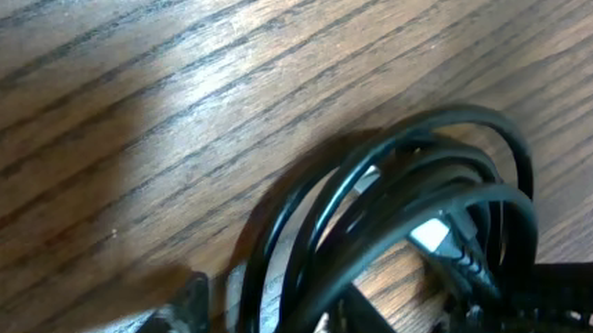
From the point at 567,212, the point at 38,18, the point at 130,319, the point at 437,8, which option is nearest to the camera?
the point at 38,18

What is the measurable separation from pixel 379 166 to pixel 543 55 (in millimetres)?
74

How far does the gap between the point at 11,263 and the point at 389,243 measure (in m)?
0.07

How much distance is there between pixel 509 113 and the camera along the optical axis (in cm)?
14.3

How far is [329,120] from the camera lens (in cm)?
11.1

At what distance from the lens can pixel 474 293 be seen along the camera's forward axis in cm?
12.8

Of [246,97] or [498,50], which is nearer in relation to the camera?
[246,97]

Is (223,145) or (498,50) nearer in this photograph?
(223,145)

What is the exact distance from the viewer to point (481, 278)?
0.409 ft

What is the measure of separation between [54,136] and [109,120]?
1.0 cm

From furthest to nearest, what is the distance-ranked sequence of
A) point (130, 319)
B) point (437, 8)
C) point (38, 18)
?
point (437, 8)
point (130, 319)
point (38, 18)

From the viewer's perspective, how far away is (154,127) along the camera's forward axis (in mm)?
91

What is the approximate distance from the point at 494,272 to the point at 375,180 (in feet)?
0.16

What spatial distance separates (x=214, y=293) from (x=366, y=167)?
47 mm

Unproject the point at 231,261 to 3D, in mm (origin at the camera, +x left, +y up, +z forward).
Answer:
(15, -22, 106)

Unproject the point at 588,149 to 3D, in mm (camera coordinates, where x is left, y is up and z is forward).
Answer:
(-107, 6, 168)

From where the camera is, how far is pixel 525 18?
0.14 m

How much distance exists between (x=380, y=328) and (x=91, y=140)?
62mm

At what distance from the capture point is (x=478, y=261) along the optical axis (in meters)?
0.12

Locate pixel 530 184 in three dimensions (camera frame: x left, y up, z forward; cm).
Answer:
(-7.7, -0.6, 15.1)

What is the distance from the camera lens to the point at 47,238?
85 mm

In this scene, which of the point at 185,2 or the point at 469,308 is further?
the point at 469,308

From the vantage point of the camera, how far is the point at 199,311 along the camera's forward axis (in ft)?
0.28
